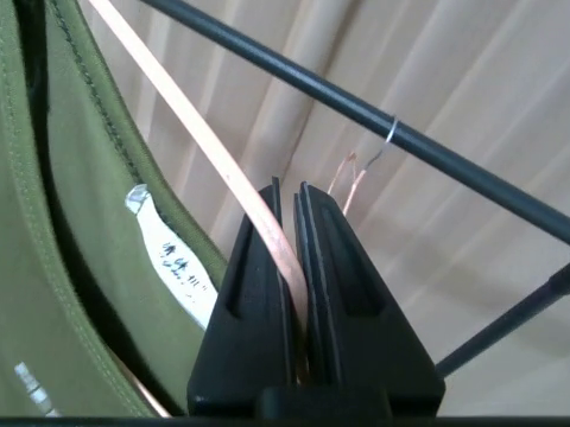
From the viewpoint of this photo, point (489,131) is 64.1 cm away.
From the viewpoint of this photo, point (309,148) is 80.0 cm away.
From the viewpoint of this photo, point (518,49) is 56.2 cm away.
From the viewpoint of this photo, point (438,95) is 64.0 cm away.
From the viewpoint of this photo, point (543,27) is 53.7 cm away.
